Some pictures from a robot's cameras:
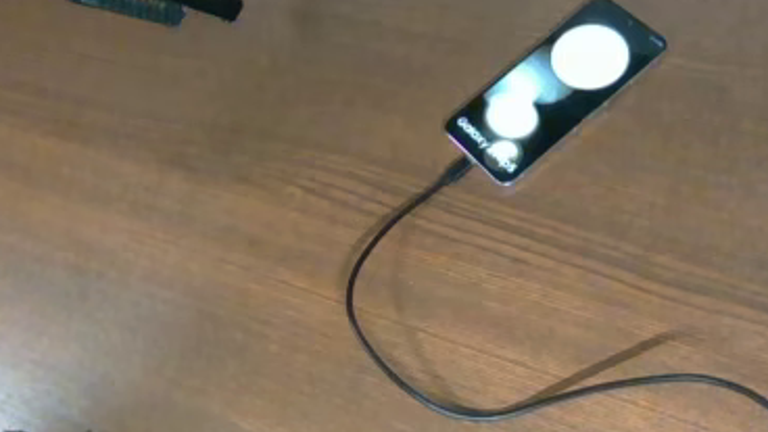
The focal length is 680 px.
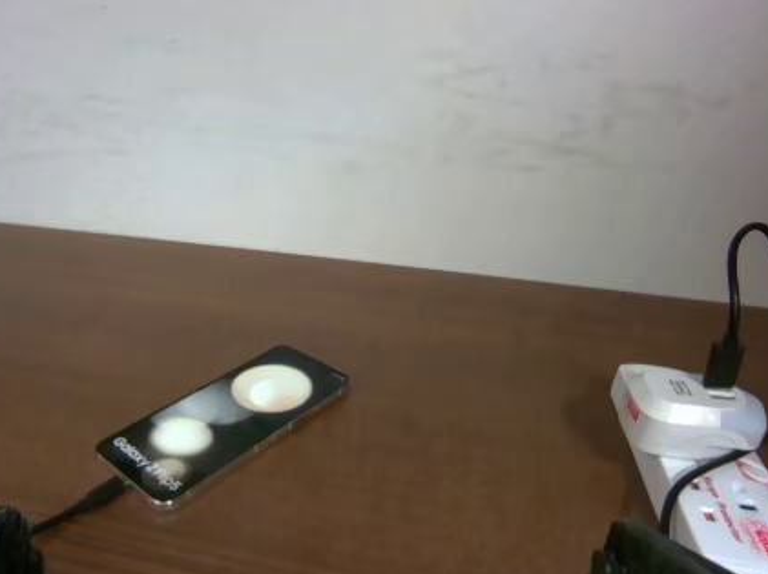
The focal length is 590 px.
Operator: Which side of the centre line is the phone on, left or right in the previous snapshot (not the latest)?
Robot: right
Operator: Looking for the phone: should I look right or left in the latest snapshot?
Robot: left
